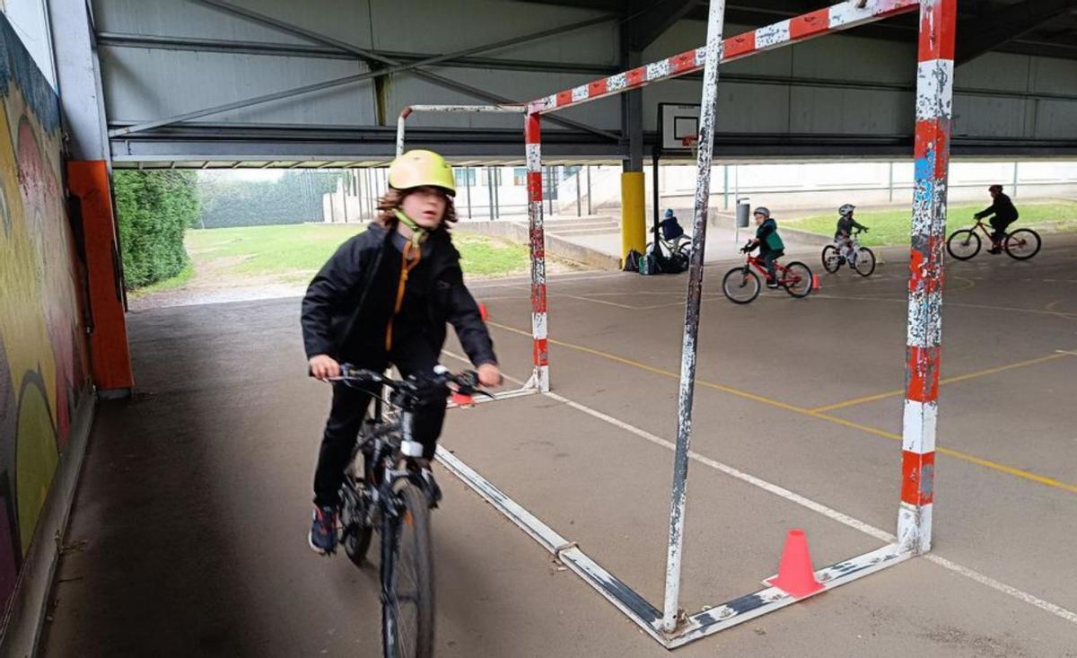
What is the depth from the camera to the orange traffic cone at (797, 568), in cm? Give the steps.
Edge pixels: (802, 529), (775, 588)
True size parallel to the image plane ~ 26.5 cm
Size in the image = sqrt((802 - 775)**2 + (588 - 529)**2) = 65 px
Focal length ~ 740 px
Distance = focal length * true size / size in the image = 740 * 26.5 / 65 = 301.7 cm
